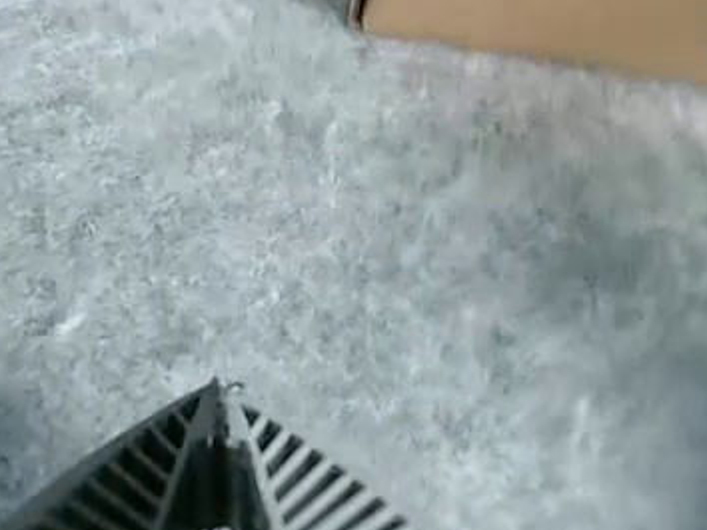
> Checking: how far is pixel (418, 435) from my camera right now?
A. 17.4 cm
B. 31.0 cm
A. 17.4 cm
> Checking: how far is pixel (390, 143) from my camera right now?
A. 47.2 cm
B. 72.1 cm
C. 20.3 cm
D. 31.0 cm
C. 20.3 cm
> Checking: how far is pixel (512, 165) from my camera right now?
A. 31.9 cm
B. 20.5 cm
B. 20.5 cm
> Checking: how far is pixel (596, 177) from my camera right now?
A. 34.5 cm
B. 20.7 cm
B. 20.7 cm
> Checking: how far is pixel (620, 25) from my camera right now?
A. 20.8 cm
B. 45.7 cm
A. 20.8 cm
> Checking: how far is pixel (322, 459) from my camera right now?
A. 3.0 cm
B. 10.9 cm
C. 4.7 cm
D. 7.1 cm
B. 10.9 cm
